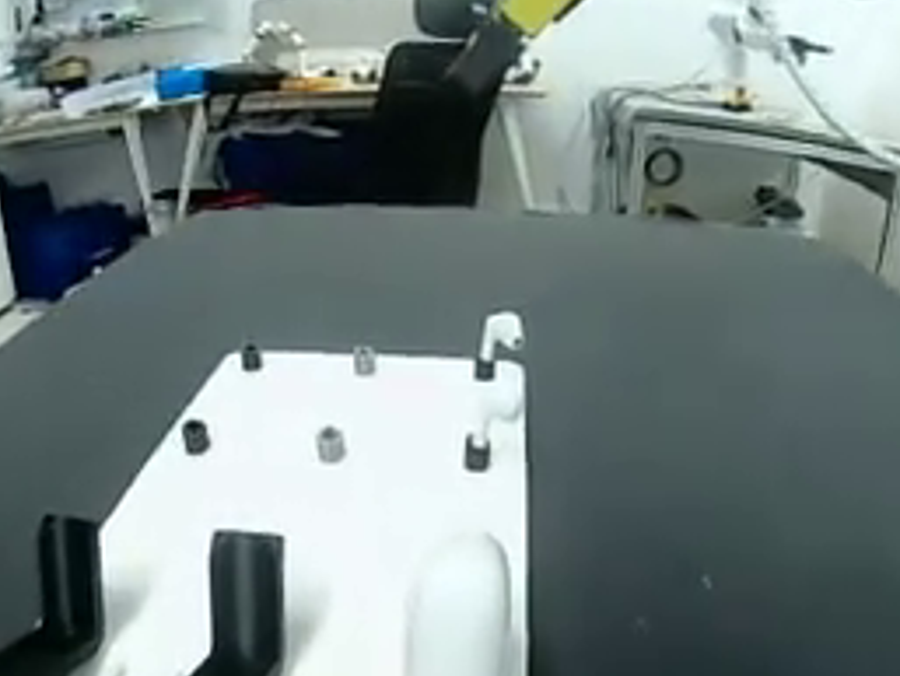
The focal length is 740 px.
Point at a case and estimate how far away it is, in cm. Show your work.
Pixel: (457, 642)
Edge pixels: (407, 646), (506, 646)
Apparent span = 506 - 407 = 99 px
True span ≈ 2.2 cm
Distance from the camera = focal length * true span / apparent span = 740 * 2.2 / 99 = 16.4 cm
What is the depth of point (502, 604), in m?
0.161
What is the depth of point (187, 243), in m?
0.630
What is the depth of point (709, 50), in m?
2.511
